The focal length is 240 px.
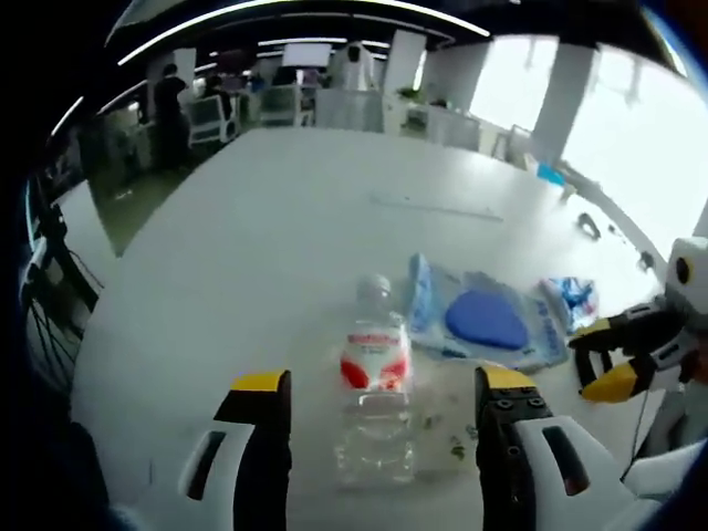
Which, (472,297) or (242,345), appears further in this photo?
(472,297)

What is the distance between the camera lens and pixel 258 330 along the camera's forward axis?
19.9cm

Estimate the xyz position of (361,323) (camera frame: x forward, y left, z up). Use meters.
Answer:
(0.168, 0.011, -0.037)

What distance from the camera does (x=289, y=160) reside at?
48.9cm

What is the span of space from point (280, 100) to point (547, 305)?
2.522m

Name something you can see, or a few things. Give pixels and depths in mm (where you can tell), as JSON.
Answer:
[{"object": "bag", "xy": [480, 322], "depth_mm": 236}, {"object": "clear plastic bottle", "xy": [374, 398]}, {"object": "white table", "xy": [277, 243], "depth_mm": 285}]

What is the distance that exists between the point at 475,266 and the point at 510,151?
163.2 centimetres

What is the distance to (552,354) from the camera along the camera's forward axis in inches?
8.35

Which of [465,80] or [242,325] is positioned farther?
[465,80]

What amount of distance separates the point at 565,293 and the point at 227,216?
0.538m

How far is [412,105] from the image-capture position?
2760mm

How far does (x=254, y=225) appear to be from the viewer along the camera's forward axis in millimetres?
304

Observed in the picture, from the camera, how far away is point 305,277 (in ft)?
0.836

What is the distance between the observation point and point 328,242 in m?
0.301

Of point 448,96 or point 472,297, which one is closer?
point 472,297

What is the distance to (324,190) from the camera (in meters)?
0.401

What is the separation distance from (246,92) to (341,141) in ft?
9.625

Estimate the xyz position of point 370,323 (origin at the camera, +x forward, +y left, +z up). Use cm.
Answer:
(16.7, 0.5, -3.7)
